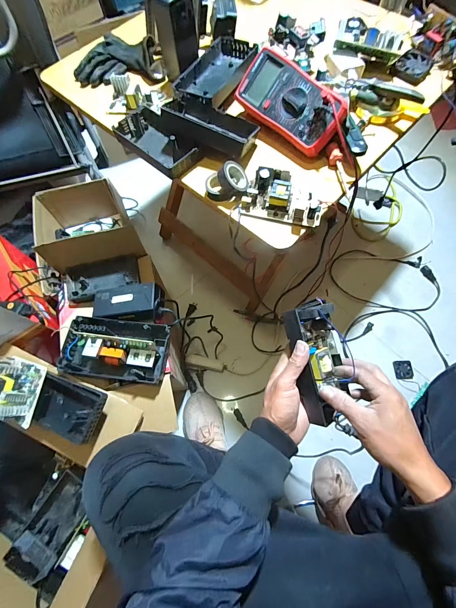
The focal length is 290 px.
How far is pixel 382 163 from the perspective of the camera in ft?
3.596

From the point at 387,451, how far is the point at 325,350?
0.141 meters

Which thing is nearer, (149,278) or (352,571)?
(352,571)

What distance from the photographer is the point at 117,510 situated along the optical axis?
33.2 centimetres

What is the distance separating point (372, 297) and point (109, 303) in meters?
0.824

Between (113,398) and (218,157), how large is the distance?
508mm

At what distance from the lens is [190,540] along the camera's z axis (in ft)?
0.980

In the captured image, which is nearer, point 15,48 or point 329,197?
point 329,197

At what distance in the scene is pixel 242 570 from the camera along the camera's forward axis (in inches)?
11.75

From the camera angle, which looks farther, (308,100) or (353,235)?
(353,235)

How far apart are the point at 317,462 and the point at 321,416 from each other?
484mm

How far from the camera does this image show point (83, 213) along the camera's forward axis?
106.3cm

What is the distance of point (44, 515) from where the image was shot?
0.601m

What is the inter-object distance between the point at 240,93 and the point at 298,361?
1.491 ft

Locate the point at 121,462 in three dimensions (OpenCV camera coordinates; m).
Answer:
(-0.134, 0.199, 0.359)

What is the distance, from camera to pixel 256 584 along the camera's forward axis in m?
0.336

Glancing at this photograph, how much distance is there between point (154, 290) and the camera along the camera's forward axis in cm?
63.7

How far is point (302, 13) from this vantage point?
0.654m

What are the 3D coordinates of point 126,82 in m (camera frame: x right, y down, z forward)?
(-0.188, -0.412, 0.533)

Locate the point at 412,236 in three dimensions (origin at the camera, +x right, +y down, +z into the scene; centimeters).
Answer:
(68.4, -25.1, 106.2)

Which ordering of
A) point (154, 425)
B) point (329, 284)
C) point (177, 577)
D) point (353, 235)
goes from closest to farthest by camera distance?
point (177, 577)
point (154, 425)
point (329, 284)
point (353, 235)

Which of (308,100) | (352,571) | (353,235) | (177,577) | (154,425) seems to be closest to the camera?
(177,577)

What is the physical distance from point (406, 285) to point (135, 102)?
3.131 feet
